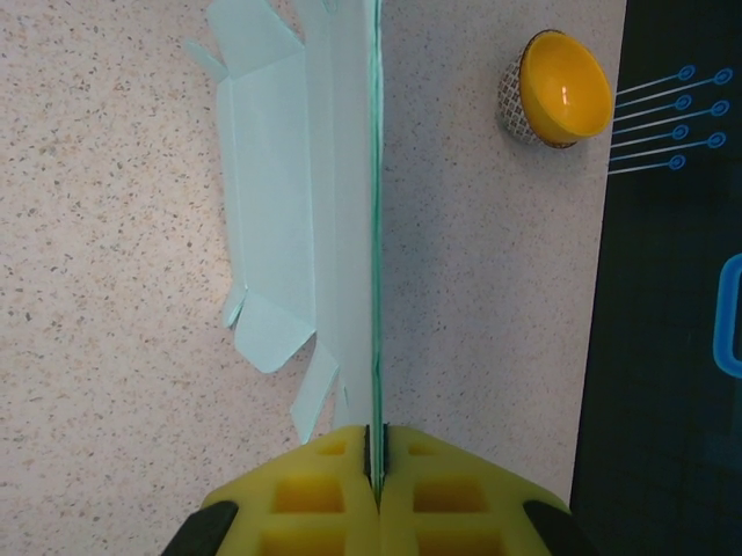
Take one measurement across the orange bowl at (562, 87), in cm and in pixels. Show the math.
Real size ≈ 11.3 cm
Edges: (542, 33), (582, 139)
Size in pixels = √((582 − 542)² + (139 − 33)²) = 113 px
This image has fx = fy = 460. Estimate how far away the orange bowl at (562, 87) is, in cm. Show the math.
Depth = focal length × real size ÷ size in pixels = 460 × 11.3 ÷ 113 = 46.0 cm
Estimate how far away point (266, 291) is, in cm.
31.0
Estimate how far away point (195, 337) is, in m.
0.345
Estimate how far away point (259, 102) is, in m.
0.274
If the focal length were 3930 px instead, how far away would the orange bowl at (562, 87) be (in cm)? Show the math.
Depth = focal length × real size ÷ size in pixels = 3930 × 11.3 ÷ 113 = 393.0 cm
